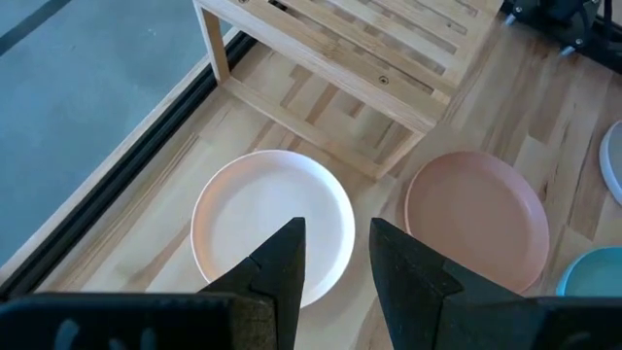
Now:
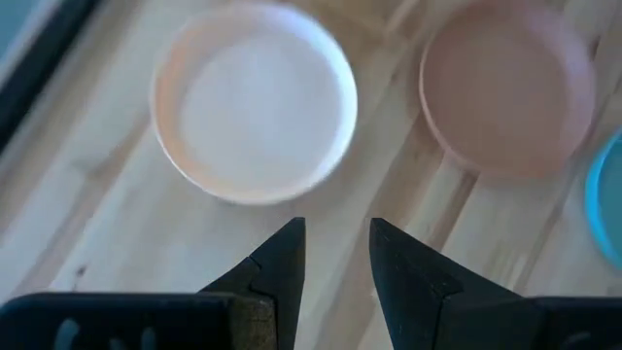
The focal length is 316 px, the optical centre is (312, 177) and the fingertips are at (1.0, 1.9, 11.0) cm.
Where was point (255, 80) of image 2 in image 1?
[273, 203]
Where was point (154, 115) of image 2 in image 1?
[192, 227]
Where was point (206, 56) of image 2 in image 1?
[239, 185]
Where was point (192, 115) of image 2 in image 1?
[221, 229]
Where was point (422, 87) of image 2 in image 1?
[407, 213]
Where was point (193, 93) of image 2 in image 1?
[224, 212]
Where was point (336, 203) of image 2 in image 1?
[339, 310]
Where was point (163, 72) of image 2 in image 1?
[206, 194]
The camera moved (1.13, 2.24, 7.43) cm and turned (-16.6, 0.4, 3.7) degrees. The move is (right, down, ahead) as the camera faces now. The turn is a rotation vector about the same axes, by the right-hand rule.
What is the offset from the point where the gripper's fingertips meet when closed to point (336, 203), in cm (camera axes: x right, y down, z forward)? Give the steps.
In image 1: (339, 310)
Lens distortion: small
Corrected for the turn = (339, 310) rotated by (16.6, -0.4, -3.7) degrees = (340, 210)
Shift in y = 210 - 203 = 7 px, too small to triangulate
Depth by eye ~ 31.0 cm
Right of the camera = (x - centre x) * depth / focal length = (336 - 312) * 31.0 / 316 = 2.4 cm
Down from the camera = (y - centre y) * depth / focal length = (203 - 177) * 31.0 / 316 = 2.6 cm
From the fingertips = (right, down, depth) - fingertips = (2.4, 2.6, 31.0) - (1.0, 1.9, 11.0) = (1.4, 0.7, 20.0) cm
Would the fingertips close on that exact spot? no
